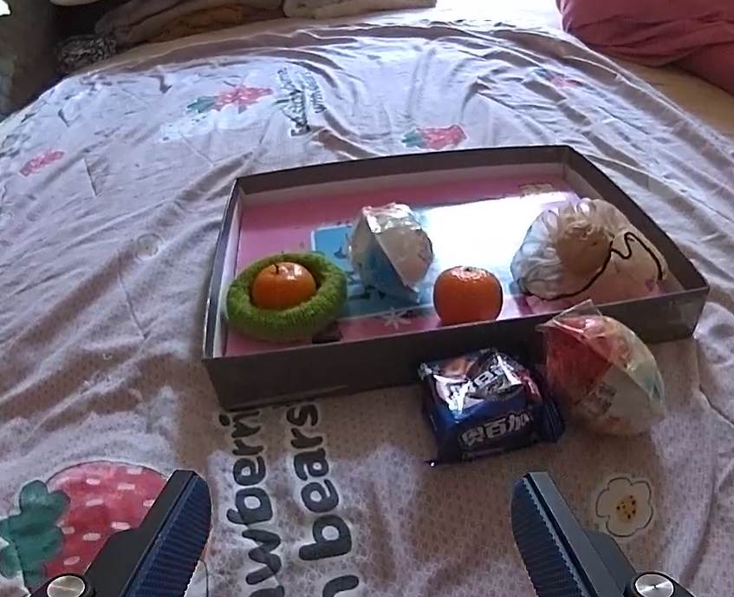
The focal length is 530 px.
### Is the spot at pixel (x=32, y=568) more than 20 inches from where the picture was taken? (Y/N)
N.

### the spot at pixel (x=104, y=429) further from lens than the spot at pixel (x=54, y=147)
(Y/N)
N.

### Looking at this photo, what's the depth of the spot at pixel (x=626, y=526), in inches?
I'd say 8.1 inches.

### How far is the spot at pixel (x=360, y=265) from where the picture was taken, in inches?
It's 12.7 inches away.

